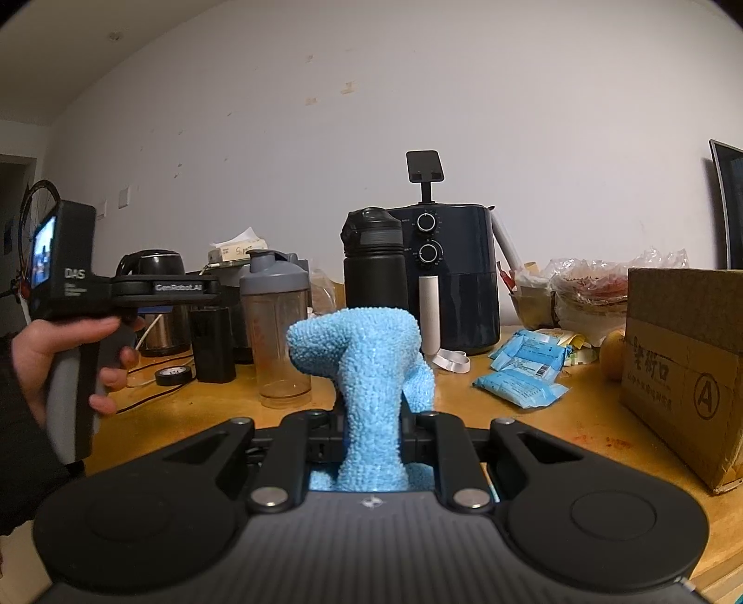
- To shift a zoomed-in viewing window from the dark air fryer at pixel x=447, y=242 over to the lid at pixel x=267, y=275, would the window move left or right?
= left
- In a depth image where larger numbers mean farther from the camera, which would have the larger value, the lid or the dark air fryer?
= the dark air fryer
- If depth keying removed only the more distant of the dark air fryer and the lid, would the lid stay in the picture?
= yes
- To nest the lid onto the dark air fryer, which horizontal direction must the lid move as the camera sees it: left or right?
= right
